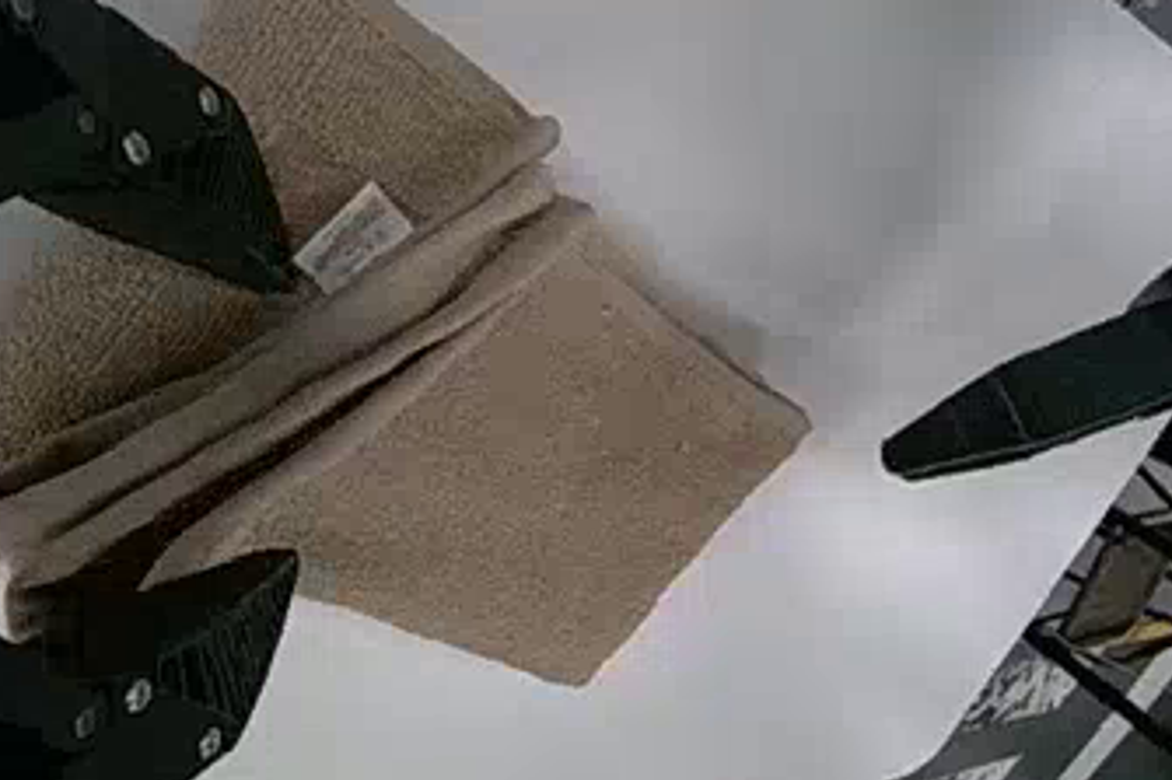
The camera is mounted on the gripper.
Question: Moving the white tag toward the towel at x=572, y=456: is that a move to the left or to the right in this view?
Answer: right

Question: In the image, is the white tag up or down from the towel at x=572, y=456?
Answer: up

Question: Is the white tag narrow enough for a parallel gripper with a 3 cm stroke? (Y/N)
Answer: Y

